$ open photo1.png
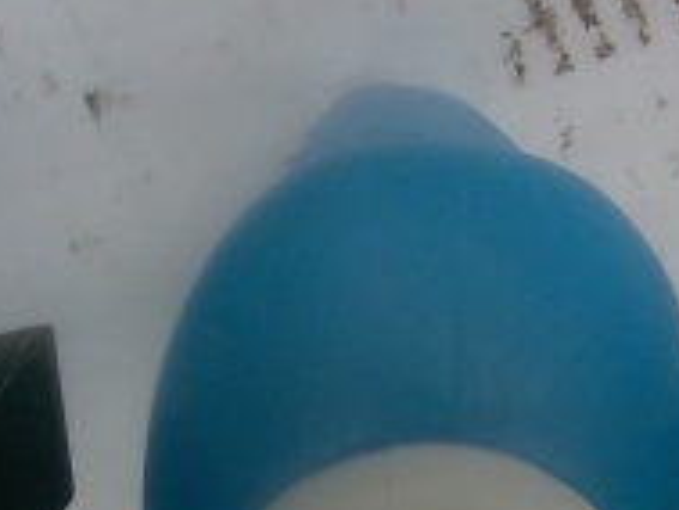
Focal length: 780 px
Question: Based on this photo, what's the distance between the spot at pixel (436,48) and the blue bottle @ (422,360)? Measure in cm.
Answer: About 15.4 centimeters.

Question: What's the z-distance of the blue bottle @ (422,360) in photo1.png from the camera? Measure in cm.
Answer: The blue bottle @ (422,360) in photo1.png sits about 7.8 centimeters away.

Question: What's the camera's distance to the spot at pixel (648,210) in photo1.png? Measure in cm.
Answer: It's 22.3 centimeters away.

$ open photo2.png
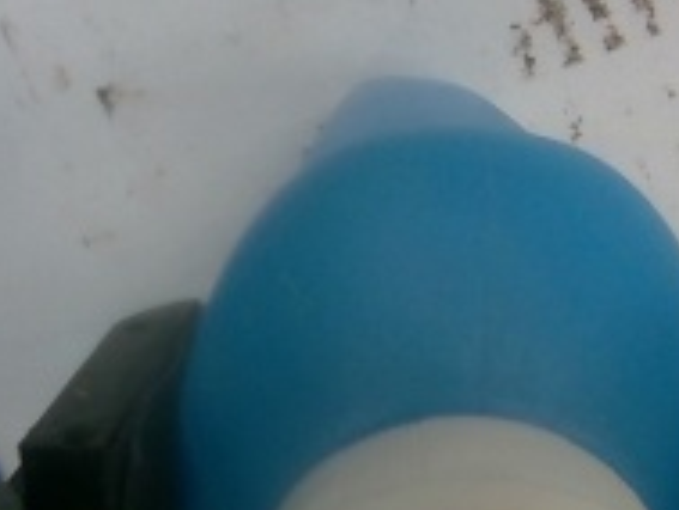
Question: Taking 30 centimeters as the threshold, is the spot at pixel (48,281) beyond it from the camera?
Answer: no

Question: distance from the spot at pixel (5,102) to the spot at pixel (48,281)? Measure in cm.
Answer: Around 5.4 centimeters, point to point.

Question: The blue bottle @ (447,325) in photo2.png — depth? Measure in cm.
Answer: It's about 6.9 centimeters away.

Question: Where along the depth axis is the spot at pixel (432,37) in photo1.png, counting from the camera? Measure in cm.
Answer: The camera is 21.5 centimeters from the spot at pixel (432,37) in photo1.png.

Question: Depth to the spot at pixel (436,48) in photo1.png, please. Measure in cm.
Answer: Looks like 21.6 centimeters.

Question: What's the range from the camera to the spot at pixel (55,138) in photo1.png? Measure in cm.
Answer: The camera is 22.5 centimeters from the spot at pixel (55,138) in photo1.png.

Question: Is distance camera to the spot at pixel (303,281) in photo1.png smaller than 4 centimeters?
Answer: no

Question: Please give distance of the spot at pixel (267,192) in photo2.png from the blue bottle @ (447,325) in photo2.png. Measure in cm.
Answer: approx 16.4 centimeters

